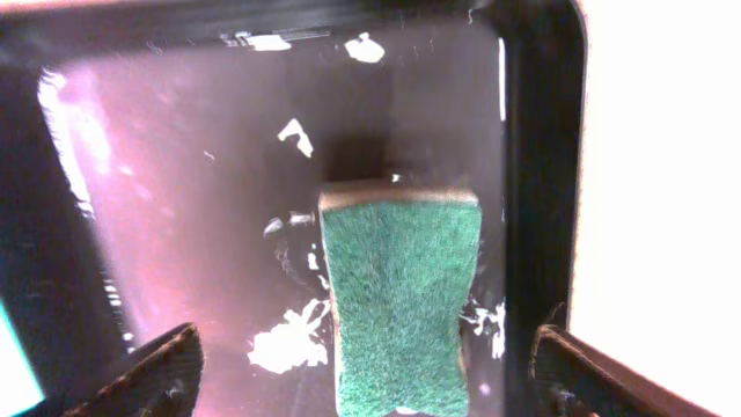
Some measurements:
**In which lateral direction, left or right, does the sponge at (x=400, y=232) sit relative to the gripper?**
Right.

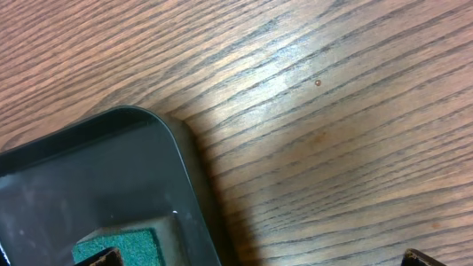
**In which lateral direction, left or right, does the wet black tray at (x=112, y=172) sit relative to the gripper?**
Left.

